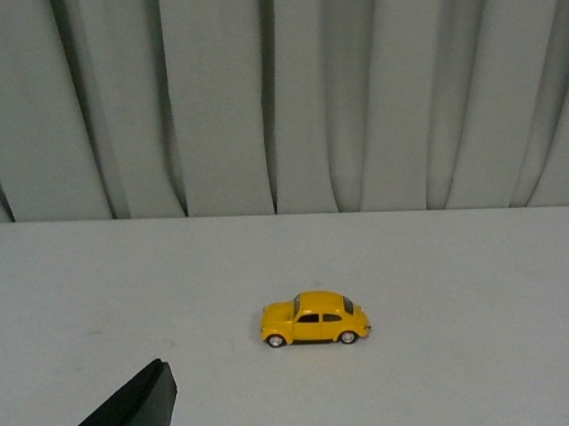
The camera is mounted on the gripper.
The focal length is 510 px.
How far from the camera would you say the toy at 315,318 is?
0.463 meters.
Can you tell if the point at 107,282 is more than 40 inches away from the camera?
No.
